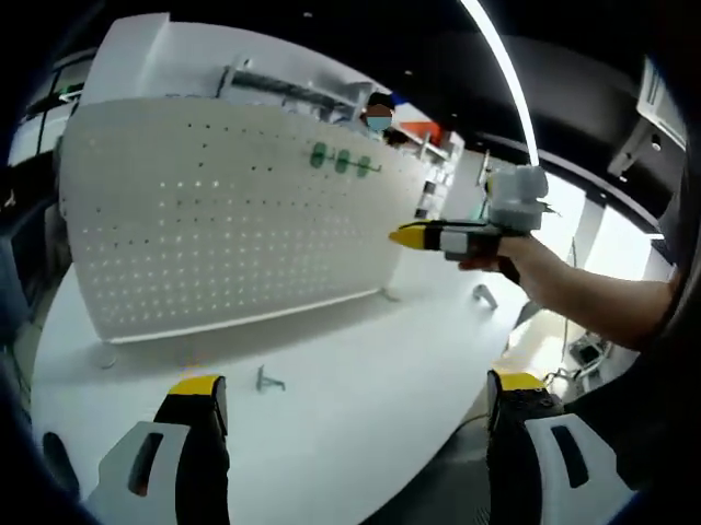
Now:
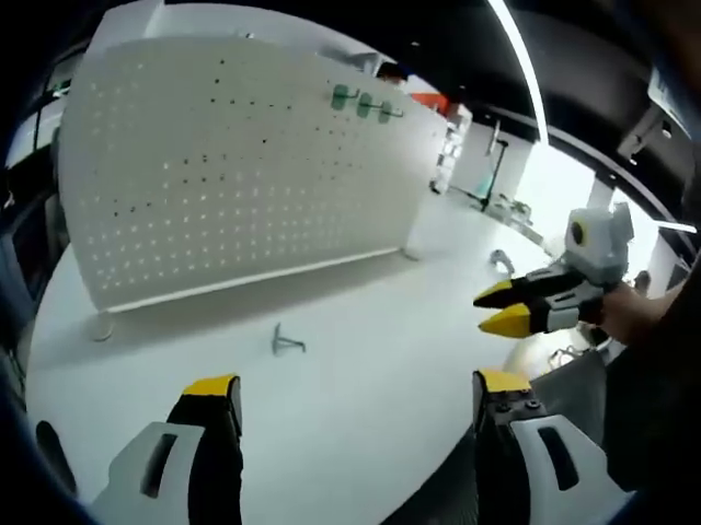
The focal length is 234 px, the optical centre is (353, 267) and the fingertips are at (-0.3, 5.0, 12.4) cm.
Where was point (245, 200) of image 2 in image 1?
[234, 243]
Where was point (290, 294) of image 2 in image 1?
[276, 336]
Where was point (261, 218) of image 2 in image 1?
[248, 257]
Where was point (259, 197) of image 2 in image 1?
[246, 241]
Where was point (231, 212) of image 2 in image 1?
[221, 251]
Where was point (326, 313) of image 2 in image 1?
[308, 355]
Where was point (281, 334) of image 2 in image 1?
[264, 374]
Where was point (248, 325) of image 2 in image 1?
[236, 365]
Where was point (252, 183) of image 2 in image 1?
[240, 229]
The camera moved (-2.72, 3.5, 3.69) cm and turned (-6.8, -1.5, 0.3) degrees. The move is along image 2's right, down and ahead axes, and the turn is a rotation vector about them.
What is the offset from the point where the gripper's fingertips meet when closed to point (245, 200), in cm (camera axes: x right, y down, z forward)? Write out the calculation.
Match in image 1: (234, 243)
Lens distortion: too large to triangulate
Depth ≈ 29.1 cm
Right of the camera ≈ -15.0 cm
Down from the camera ≈ -9.3 cm
From the fingertips = (right, down, depth) - fingertips = (-15.0, -9.3, 29.1) - (-0.3, 5.0, 12.4) = (-14.7, -14.3, 16.7) cm
Between the fingers? no
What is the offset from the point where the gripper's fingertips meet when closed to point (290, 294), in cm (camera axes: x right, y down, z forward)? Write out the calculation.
Match in image 1: (276, 336)
Lens distortion: too large to triangulate
Depth ≈ 36.9 cm
Right of the camera ≈ -10.2 cm
Down from the camera ≈ 4.5 cm
From the fingertips = (right, down, depth) - fingertips = (-10.2, 4.5, 36.9) - (-0.3, 5.0, 12.4) = (-9.9, -0.5, 24.5) cm
Between the fingers? no
